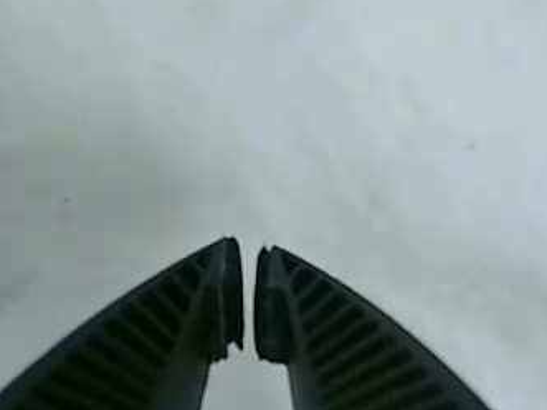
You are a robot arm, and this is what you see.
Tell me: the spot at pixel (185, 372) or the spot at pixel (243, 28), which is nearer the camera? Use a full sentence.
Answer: Between the spot at pixel (243, 28) and the spot at pixel (185, 372), the nearer to the camera turns out to be the spot at pixel (185, 372).
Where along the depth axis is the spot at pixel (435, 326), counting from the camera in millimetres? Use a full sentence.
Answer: From the lens, the spot at pixel (435, 326) is about 177 millimeters away.
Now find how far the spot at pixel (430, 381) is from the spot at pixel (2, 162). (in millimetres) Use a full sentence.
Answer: The vector from the spot at pixel (2, 162) to the spot at pixel (430, 381) has a length of 112 millimeters.
